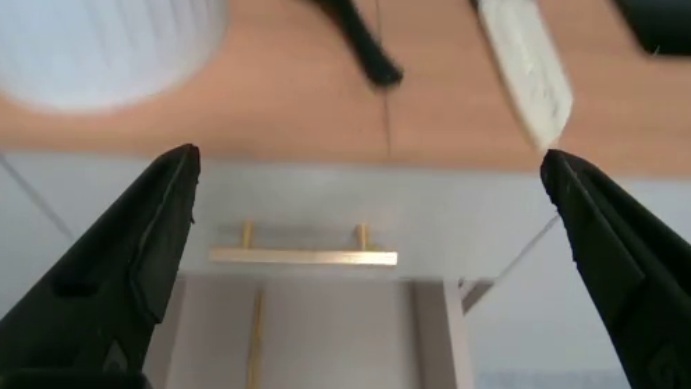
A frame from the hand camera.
Q1. How far off is the spot at <316, 220> from whoever took this picture? [meters] Digits only.
A1. 0.308

Q2. How far off is the spot at <531, 64> from whoever took this picture? [meters] Digits only.
A2. 0.306

Q3. How far off is the spot at <223, 317> from whoever took this picture? [meters] Digits only.
A3. 0.577

Q4. How far off is the spot at <672, 181> from whoever took this picture? [meters] Digits only.
A4. 0.286

Q5. How far off is the spot at <269, 176> from whoever took this picture? [meters] Digits only.
A5. 0.263

Q6. How far off is the spot at <273, 52> from whoever took this picture? [meters] Digits only.
A6. 0.305

Q7. Less than 0.4 m between the lens and the spot at <401, 127>? Return a boolean.
A7. True

